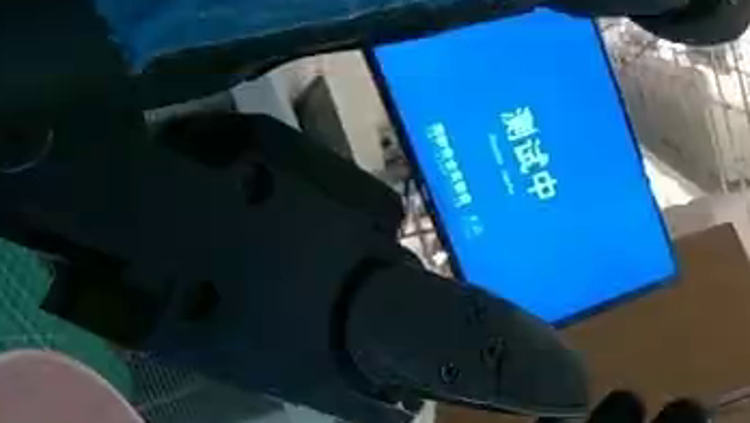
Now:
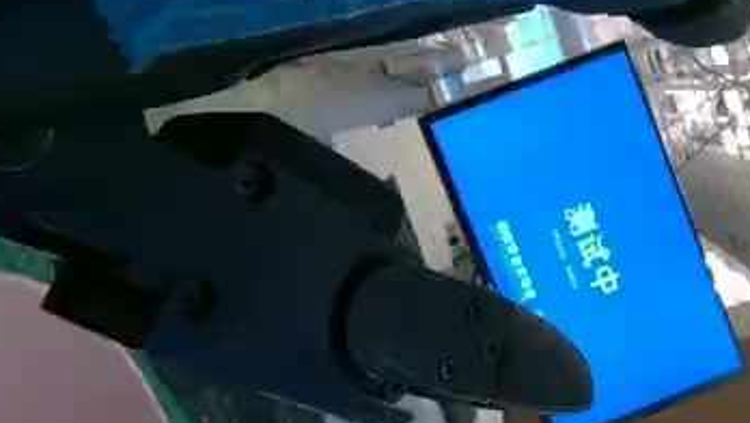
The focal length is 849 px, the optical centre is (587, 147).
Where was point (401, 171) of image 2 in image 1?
[331, 70]
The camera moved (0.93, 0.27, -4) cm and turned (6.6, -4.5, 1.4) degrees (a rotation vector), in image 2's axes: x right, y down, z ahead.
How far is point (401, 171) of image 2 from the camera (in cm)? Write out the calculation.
Match in image 1: (331, 70)
Lens distortion: small
Without the rotation = (331, 70) rotated by (-6.6, 4.5, -1.4) degrees = (402, 174)
Shift in y = 174 - 171 = 3 px, too small to triangulate
Estimated depth ~ 149.4 cm
